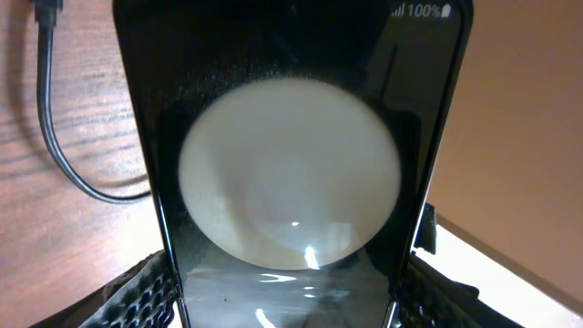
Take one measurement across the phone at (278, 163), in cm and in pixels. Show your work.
True size ≈ 7.1 cm
Opposite edges: (146, 163), (433, 163)
Size in pixels = 433 - 146 = 287 px
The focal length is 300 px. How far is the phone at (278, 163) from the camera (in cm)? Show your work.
Distance = focal length · true size / size in pixels = 300 · 7.1 / 287 = 7.4 cm
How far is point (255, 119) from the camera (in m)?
0.068
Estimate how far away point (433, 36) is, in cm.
5.9
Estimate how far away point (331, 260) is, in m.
0.085
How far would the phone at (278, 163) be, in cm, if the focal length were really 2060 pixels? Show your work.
Distance = focal length · true size / size in pixels = 2060 · 7.1 / 287 = 51.0 cm
